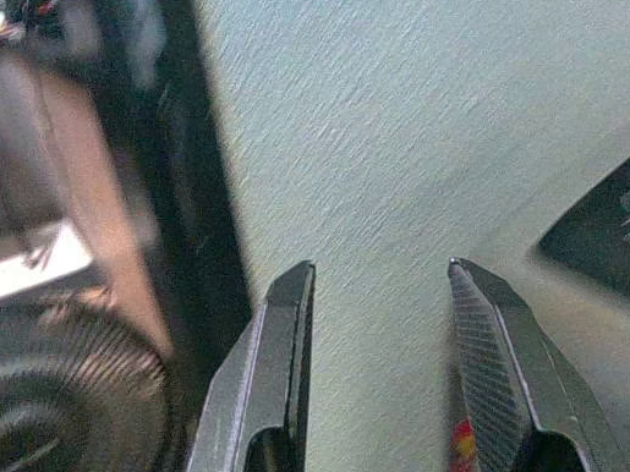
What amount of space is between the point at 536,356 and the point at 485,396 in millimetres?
13

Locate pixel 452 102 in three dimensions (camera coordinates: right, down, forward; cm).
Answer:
(9.3, -9.1, 32.8)

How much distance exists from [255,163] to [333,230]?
0.253ft

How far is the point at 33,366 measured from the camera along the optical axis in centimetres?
58.2

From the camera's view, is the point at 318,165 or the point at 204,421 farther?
the point at 318,165

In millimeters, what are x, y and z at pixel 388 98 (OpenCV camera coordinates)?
(45, -85, 297)

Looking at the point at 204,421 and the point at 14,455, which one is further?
the point at 14,455

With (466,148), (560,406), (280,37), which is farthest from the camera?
(466,148)

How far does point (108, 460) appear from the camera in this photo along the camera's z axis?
62.8cm

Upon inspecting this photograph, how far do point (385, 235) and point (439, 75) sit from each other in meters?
0.113

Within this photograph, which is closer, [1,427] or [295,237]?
[295,237]

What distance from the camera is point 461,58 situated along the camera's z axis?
317 mm

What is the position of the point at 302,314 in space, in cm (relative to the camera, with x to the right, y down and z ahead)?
(-0.2, 1.3, 8.6)

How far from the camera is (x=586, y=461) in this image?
0.208 ft

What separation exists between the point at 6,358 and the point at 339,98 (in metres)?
0.510

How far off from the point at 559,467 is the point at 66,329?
0.622 m

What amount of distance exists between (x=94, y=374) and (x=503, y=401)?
0.625 metres

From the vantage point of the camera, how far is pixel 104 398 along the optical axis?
0.618m

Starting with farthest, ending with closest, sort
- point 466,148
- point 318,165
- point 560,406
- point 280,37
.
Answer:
point 466,148, point 318,165, point 280,37, point 560,406

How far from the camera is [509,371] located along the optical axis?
0.075 meters

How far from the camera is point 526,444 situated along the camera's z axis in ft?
0.227

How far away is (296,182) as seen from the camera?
0.286m

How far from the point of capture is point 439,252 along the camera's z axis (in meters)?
0.376
